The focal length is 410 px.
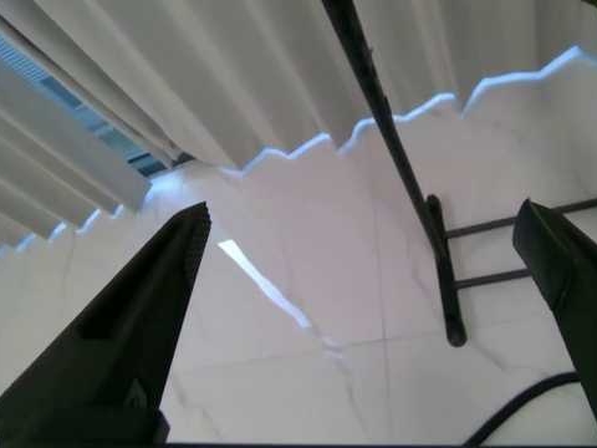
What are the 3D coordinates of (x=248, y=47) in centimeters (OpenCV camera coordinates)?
(-14.5, -51.7, 119.6)

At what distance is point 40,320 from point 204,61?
3.885 feet

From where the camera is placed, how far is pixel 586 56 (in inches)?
43.67

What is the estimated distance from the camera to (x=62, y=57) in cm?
127.6

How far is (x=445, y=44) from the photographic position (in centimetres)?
110.6

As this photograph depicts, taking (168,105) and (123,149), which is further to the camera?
(123,149)

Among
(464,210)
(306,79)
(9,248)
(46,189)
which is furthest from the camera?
(9,248)

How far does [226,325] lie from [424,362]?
58.2 centimetres

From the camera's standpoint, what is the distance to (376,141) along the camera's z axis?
132.0 centimetres

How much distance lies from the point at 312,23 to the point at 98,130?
964 millimetres

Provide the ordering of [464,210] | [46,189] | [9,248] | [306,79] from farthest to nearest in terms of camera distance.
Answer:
[9,248] → [46,189] → [306,79] → [464,210]

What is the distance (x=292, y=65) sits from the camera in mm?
1185

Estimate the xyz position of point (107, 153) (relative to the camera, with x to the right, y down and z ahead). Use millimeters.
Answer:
(-730, -271, 1607)

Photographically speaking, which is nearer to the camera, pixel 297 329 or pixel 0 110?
pixel 297 329

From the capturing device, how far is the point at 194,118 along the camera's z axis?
139.7 cm

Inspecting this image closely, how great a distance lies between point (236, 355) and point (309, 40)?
2.977ft

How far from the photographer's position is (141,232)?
163.5cm

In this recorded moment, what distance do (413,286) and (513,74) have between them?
75.2 centimetres

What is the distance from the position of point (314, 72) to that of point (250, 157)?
0.444 metres

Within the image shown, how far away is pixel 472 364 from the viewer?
825 millimetres

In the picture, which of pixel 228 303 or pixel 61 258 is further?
pixel 61 258

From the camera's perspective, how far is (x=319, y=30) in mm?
1137

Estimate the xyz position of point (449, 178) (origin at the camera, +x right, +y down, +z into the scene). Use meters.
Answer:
(0.428, -0.128, 1.110)
